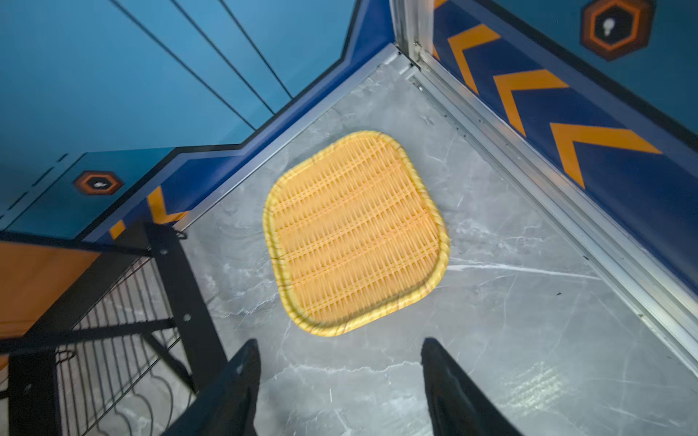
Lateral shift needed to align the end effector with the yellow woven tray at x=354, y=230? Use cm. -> 1.4 cm to the right, approximately.
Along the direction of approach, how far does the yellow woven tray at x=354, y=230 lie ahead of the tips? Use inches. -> Approximately 7.8 in.
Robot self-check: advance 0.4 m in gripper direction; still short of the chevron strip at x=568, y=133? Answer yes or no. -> no
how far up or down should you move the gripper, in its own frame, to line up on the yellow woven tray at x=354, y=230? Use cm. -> It's 6.5 cm down in the gripper's frame.
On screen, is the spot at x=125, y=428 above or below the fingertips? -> In the picture, the spot at x=125, y=428 is below the fingertips.
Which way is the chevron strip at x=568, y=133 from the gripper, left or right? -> Right for the chevron strip at x=568, y=133.
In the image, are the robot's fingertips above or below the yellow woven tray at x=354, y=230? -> In the image, the robot's fingertips are below the yellow woven tray at x=354, y=230.
